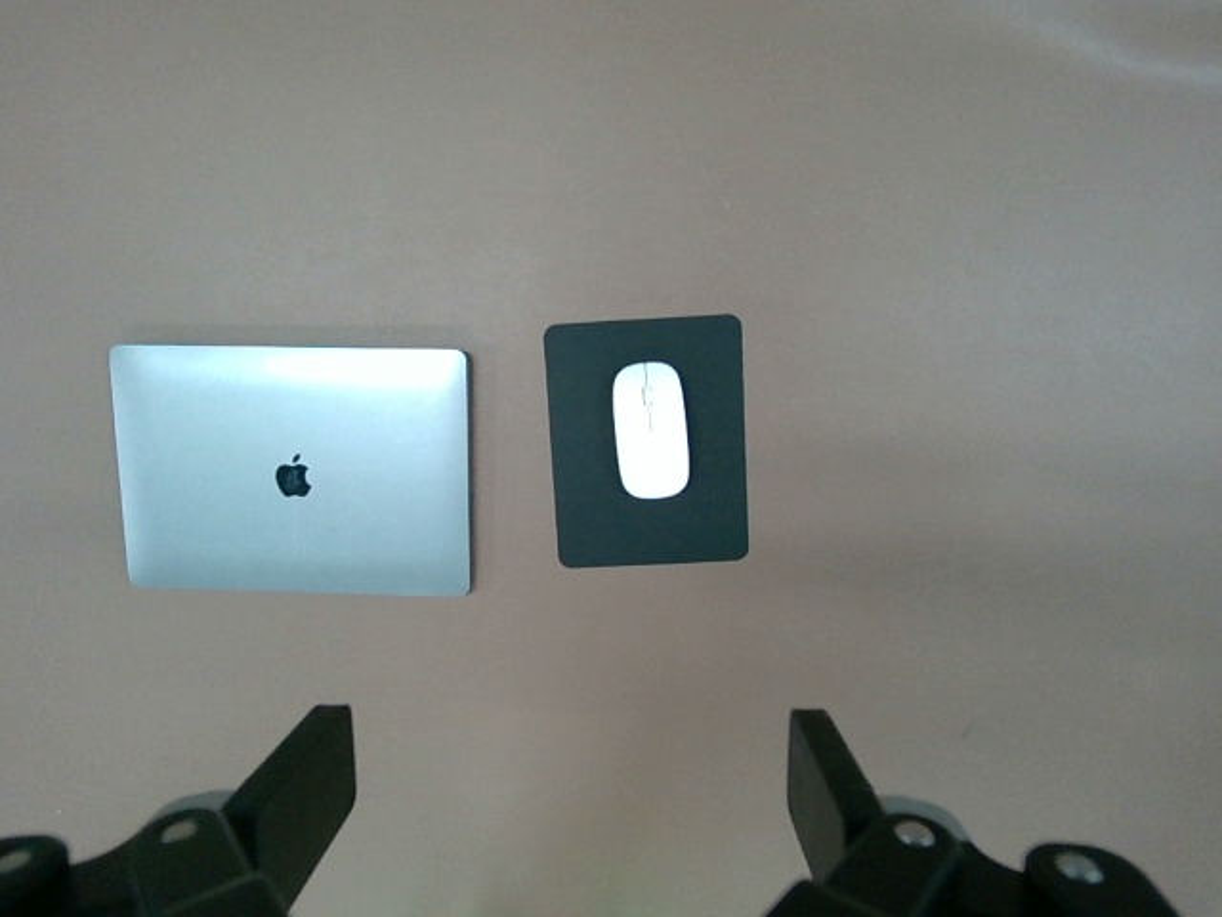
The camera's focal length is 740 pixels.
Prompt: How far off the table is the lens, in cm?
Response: 62.6 centimetres.

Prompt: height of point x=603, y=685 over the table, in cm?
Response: 0.0 centimetres.

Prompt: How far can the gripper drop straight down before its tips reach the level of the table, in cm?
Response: 47.3 centimetres.

